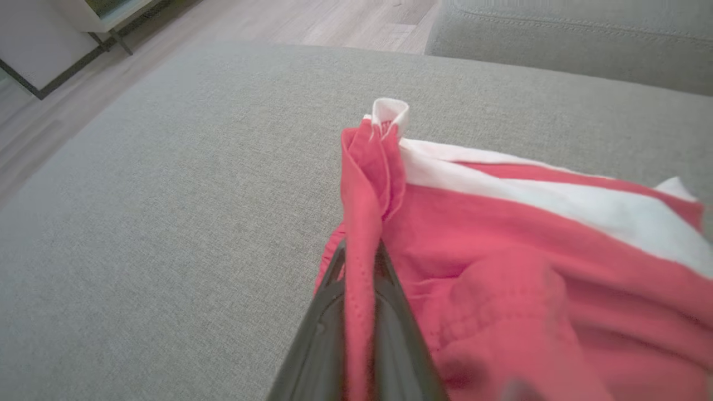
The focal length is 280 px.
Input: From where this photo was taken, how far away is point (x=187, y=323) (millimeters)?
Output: ~174 mm.
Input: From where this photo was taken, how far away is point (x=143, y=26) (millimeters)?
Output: ~1928 mm.
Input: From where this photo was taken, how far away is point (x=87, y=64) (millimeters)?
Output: ~1796 mm.
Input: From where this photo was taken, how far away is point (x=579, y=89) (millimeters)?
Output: ~202 mm.
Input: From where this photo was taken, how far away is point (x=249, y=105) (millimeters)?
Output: ~289 mm.
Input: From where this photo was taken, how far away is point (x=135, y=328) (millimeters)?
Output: ~184 mm.
